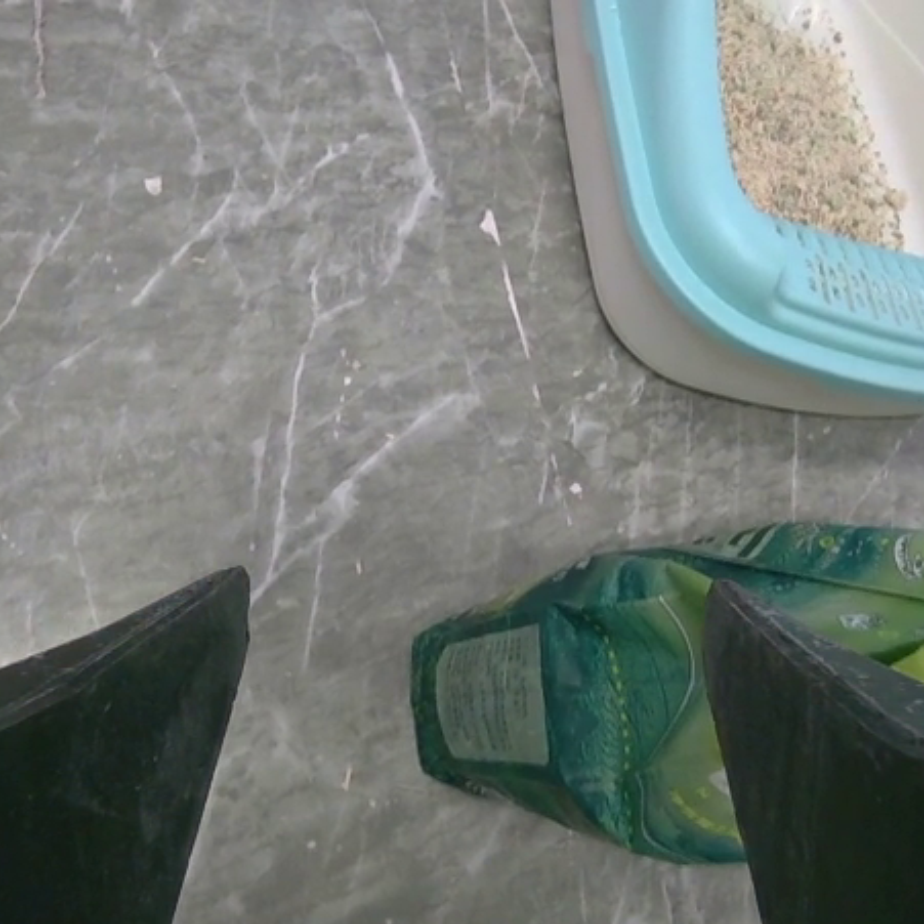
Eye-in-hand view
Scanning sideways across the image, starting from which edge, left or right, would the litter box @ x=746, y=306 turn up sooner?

right

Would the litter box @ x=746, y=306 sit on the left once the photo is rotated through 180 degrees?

yes

